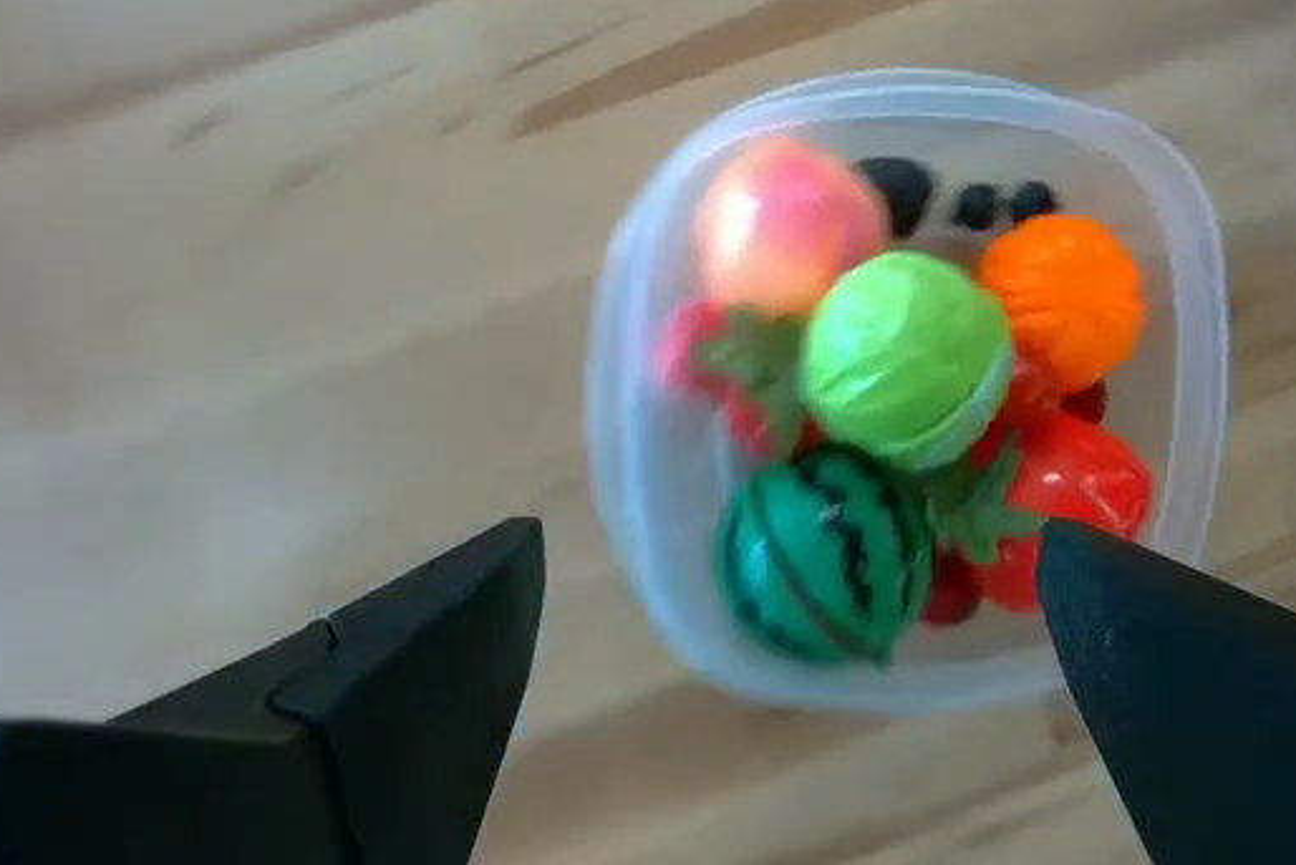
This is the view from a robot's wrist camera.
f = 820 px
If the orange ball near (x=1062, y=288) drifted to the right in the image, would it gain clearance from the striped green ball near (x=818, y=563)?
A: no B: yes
B: yes
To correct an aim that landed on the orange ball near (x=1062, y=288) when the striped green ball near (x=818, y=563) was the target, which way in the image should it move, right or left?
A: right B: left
B: left
